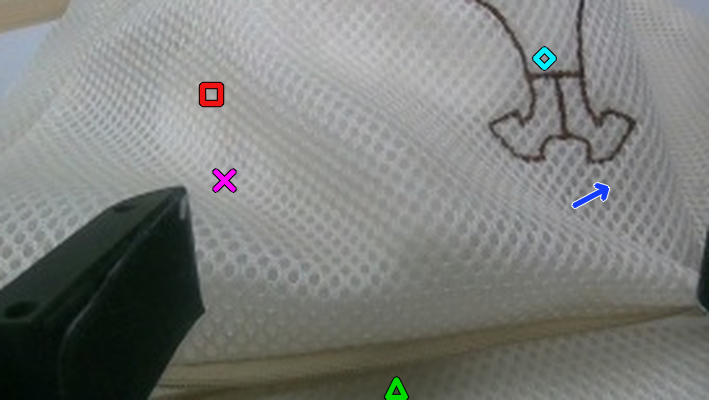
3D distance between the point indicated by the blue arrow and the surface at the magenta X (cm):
11
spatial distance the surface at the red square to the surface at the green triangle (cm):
10
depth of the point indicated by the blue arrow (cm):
17
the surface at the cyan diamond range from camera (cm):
18
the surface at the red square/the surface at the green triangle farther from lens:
surface at the red square
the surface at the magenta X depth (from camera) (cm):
17
